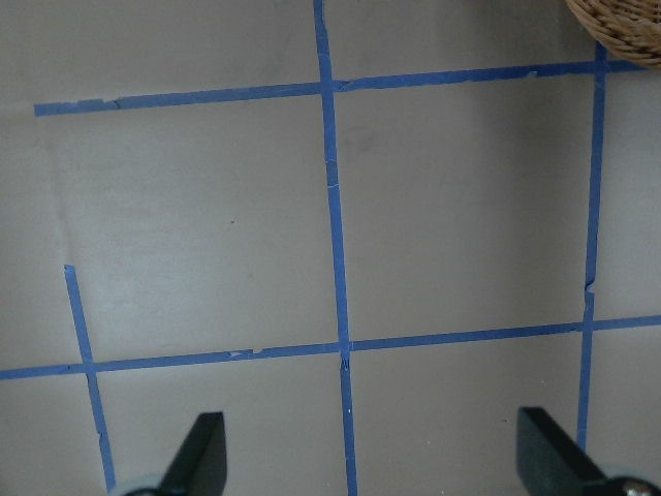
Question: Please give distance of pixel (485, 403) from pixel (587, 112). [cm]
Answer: roughly 29.1 cm

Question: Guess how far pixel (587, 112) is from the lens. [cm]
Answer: Somewhere near 42.1 cm.

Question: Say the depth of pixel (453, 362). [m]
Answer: The camera is 0.472 m from pixel (453, 362).

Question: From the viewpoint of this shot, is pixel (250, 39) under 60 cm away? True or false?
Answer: True.

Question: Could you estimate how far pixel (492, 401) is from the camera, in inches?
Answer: Around 19.0 in.

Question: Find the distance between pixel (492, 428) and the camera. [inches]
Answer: Looks like 19.3 in.

